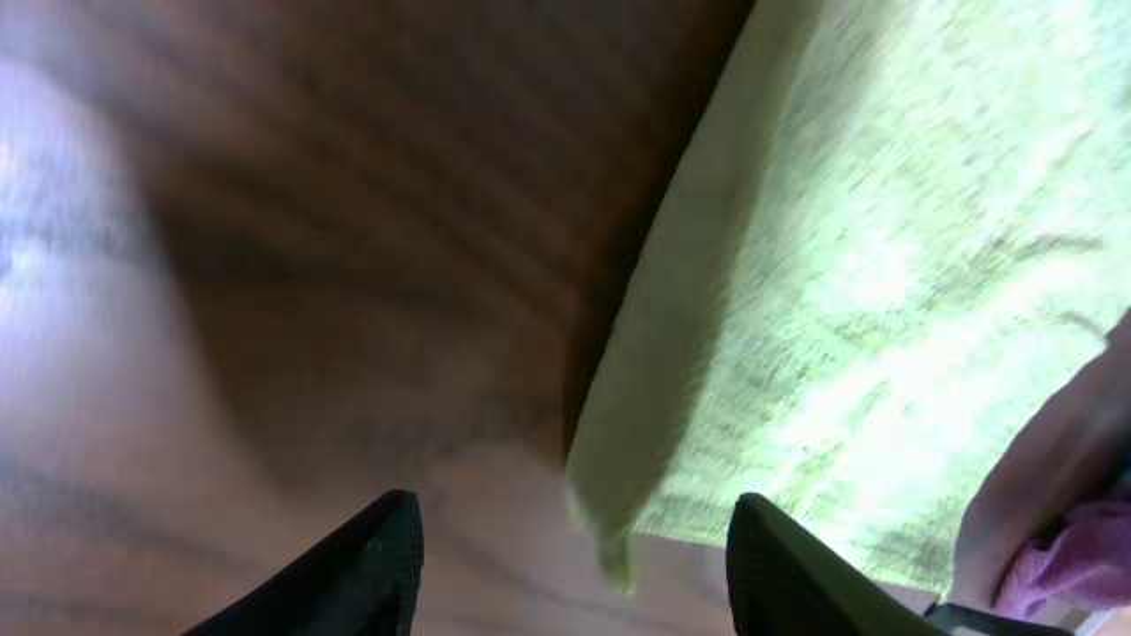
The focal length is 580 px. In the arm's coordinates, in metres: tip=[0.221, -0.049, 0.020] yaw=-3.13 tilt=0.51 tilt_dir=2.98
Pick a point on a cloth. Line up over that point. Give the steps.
Cloth: at (877, 294)
Where the gripper would land: (483, 399)
Offset right in the picture ~ 0.117 m
Offset up in the picture ~ 0.001 m
Picture right, in the arm's axes = (cos(yaw), sin(yaw)) = (cos(-3.13), sin(-3.13)) = (-1.000, -0.012)
Picture up, in the arm's axes = (-sin(yaw), cos(yaw)) = (0.012, -1.000)
Move = offset right * picture right + offset up * picture up = 0.117 * (-1.000, -0.012) + 0.001 * (0.012, -1.000) = (-0.117, -0.002) m
Goal = tip + move = (0.221, -0.049) + (-0.117, -0.002) = (0.104, -0.051) m
Length of the move = sqrt((-0.117)**2 + (-0.002)**2) = 0.117 m
Already lined up (within 0.02 m)? 0.117 >= 0.02, so no
